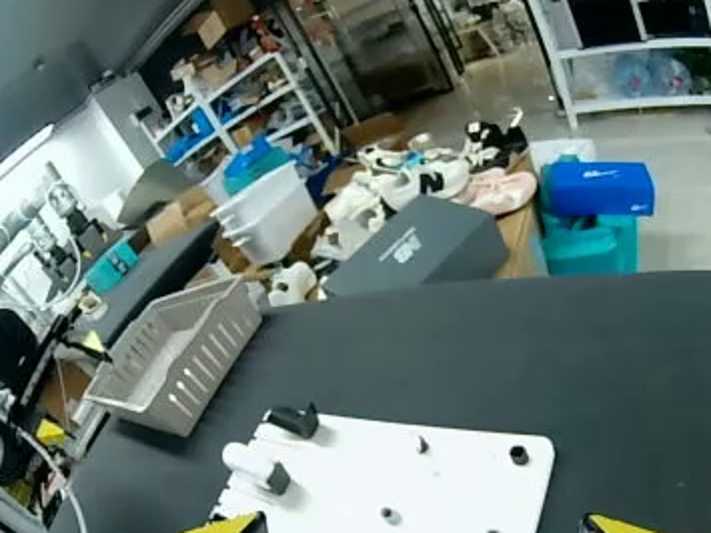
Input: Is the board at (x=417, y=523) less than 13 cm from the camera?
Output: no
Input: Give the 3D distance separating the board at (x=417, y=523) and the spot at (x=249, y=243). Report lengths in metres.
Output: 1.775 m
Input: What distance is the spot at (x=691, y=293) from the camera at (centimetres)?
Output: 28.3 cm
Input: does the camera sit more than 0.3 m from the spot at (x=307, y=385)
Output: yes
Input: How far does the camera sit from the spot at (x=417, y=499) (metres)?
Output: 0.260 m
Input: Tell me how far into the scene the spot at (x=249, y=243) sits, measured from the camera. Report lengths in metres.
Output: 1.915 m
